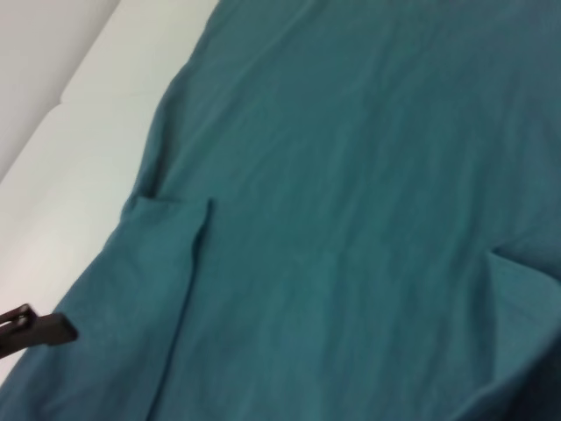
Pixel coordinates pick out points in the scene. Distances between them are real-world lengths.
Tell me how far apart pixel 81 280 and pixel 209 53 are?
273 mm

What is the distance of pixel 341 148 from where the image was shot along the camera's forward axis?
0.377m

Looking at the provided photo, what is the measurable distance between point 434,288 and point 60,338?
0.237 m

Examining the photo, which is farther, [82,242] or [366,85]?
[82,242]

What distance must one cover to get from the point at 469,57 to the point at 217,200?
21.1 centimetres

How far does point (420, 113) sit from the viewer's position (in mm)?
352

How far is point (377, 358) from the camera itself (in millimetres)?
277

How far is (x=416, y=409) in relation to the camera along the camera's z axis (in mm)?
253

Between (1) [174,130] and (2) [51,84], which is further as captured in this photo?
(2) [51,84]

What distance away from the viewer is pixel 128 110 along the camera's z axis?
0.611m

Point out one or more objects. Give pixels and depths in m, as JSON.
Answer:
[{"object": "shirt", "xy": [351, 175], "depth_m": 0.357}]

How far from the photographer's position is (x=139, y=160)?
0.536m

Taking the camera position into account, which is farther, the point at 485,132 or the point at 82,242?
the point at 82,242

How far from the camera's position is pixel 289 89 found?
1.476ft

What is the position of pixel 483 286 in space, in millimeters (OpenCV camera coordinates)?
(98, 37, 265)

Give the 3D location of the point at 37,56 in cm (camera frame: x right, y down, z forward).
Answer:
(-34.8, -22.0, 75.4)

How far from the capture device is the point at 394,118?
363 mm

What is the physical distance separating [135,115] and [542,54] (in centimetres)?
42.1
